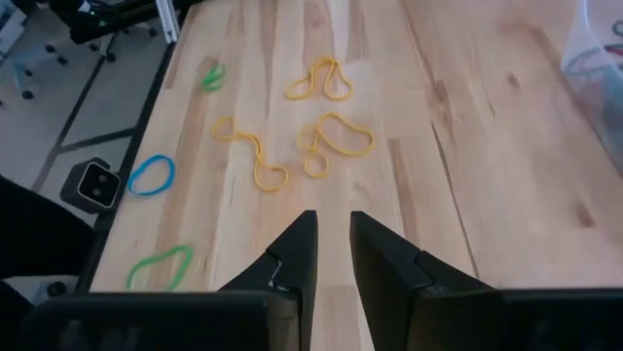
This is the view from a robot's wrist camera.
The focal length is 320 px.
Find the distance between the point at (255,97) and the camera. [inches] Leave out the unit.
15.9
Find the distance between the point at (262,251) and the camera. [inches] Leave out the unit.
11.3
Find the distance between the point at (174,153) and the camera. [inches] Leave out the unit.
15.5
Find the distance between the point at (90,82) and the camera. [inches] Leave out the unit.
93.6
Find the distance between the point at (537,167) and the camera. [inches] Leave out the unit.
10.0
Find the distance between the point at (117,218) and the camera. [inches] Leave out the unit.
14.3
